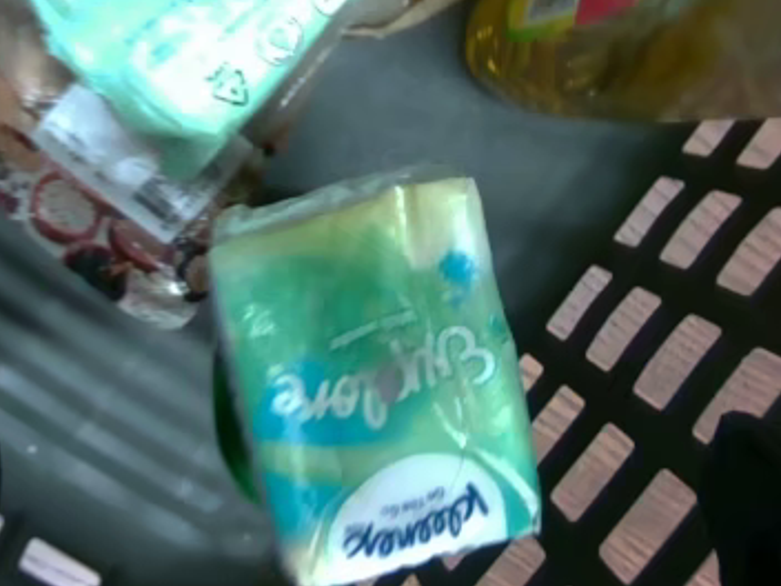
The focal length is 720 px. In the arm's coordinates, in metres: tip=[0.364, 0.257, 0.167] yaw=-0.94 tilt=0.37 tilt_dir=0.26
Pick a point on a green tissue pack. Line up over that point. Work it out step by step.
Green tissue pack: at (369, 380)
Spot straight below the gripper: (293, 362)
Gap right in the image ≈ 0.013 m
Gap up in the image ≈ -0.004 m
Image right, in the arm's axes = (cos(yaw), sin(yaw)) = (cos(-0.94), sin(-0.94)) = (0.590, -0.808)
Image up, in the arm's axes = (-sin(yaw), cos(yaw)) = (0.808, 0.590)
Move = gap right × image right + gap up × image up = 0.013 × (0.590, -0.808) + (-0.004) × (0.808, 0.590) = (0.004, -0.013) m
New position = tip + move = (0.364, 0.257) + (0.004, -0.013) = (0.368, 0.244) m
Length of the move = √(0.004² + (-0.013)²) = 0.014 m
Lined up before moving (within 0.02 m)? 0.014 < 0.02, so yes
